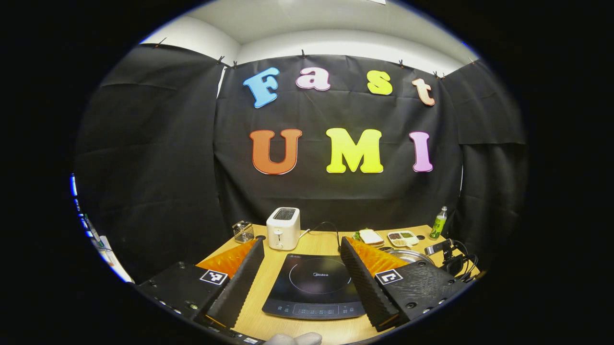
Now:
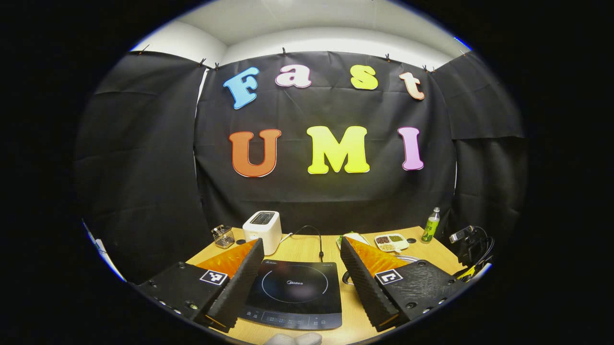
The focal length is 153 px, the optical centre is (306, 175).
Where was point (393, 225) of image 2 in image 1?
[404, 223]
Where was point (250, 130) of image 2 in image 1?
[271, 128]
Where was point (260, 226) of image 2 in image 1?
[284, 221]
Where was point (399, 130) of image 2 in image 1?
[410, 134]
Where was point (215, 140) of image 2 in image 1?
[234, 137]
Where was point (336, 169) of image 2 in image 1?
[353, 169]
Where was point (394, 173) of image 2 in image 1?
[406, 174]
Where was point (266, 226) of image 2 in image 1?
[290, 222]
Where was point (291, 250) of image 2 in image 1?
[311, 245]
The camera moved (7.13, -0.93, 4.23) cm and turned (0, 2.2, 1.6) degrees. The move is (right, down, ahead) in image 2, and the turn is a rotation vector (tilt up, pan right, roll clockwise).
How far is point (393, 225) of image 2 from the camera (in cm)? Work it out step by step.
Match in image 1: (404, 223)
Lens distortion: too large to triangulate
Estimated depth ≈ 77.2 cm
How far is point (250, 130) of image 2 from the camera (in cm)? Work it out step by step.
Match in image 1: (271, 128)
Lens distortion: too large to triangulate
Estimated depth ≈ 78.2 cm
